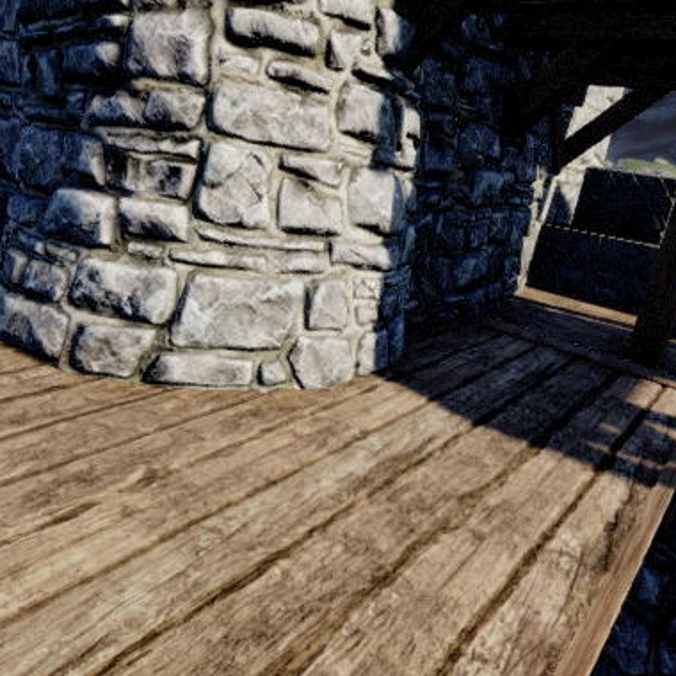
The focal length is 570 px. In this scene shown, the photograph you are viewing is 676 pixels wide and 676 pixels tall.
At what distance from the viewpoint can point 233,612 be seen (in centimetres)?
221

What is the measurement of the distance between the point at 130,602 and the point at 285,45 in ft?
10.4

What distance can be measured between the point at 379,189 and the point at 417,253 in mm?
1709

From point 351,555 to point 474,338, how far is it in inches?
150

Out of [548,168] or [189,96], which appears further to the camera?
[548,168]

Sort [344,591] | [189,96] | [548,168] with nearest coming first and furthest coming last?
[344,591]
[189,96]
[548,168]

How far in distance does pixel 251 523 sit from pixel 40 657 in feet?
3.33

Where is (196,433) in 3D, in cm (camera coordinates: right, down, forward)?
(-86, 58, 343)

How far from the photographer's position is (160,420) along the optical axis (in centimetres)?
351

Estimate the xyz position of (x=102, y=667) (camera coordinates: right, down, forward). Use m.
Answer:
(-0.81, 1.13, 1.94)

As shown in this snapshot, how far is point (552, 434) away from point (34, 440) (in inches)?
132

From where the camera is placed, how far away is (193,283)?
3.79 m

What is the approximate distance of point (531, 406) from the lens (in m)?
4.54

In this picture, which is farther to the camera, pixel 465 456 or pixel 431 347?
pixel 431 347

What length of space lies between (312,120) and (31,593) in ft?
10.1

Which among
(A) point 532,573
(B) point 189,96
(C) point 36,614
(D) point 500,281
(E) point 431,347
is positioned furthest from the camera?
(D) point 500,281

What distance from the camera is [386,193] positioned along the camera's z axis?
4.37 meters

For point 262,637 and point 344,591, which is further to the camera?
point 344,591

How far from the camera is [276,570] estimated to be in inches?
96.8

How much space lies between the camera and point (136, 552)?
2471mm

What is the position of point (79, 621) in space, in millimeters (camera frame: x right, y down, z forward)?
(-946, 1036, 2072)

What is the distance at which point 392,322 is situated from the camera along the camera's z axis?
5.11 m

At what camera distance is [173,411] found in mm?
3636
